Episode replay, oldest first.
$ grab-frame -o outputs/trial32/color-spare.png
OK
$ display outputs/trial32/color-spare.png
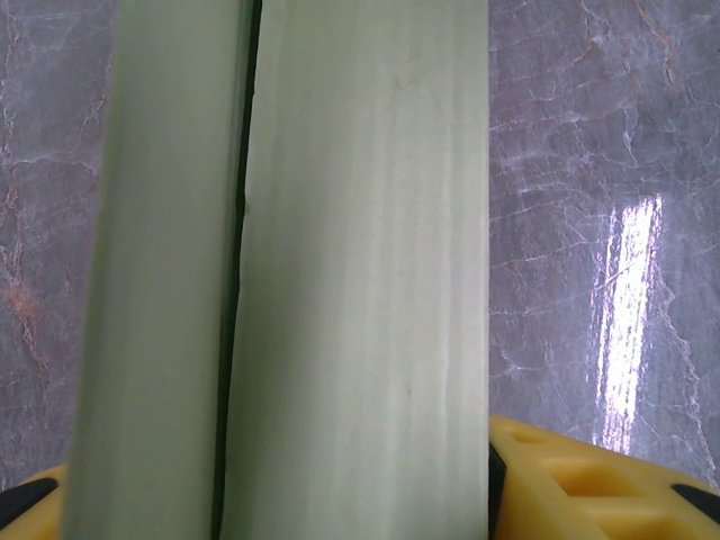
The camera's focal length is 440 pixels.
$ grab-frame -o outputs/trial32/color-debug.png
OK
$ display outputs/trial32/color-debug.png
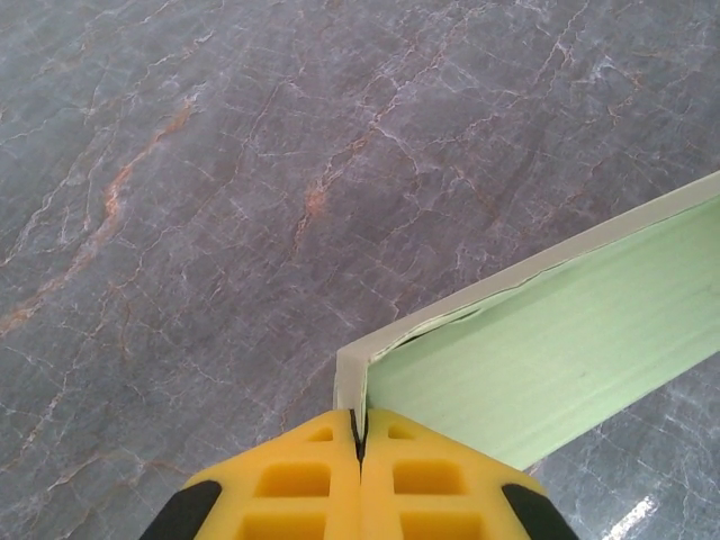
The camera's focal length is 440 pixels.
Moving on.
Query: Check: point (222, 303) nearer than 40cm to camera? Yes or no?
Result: yes
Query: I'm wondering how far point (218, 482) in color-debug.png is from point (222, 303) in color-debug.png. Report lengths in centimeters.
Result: Roughly 17.2cm in a straight line.
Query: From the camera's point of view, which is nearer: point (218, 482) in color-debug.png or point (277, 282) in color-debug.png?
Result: Point (218, 482) in color-debug.png is in front.
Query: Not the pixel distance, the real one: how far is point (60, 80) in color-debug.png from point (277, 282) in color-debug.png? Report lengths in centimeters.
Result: Approximately 19.5cm.
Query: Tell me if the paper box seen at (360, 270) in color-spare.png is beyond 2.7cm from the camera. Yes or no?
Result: yes
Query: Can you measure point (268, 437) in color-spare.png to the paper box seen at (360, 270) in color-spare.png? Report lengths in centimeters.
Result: Approximately 2.7cm.
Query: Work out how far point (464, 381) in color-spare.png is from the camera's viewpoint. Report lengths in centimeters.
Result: Approximately 6.6cm.
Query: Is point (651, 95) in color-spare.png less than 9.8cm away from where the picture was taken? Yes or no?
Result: no
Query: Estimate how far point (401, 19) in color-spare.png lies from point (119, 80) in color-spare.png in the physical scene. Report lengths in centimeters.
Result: Looks like 4.5cm.
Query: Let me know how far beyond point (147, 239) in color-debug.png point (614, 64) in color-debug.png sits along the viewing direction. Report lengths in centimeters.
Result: Roughly 4.9cm.
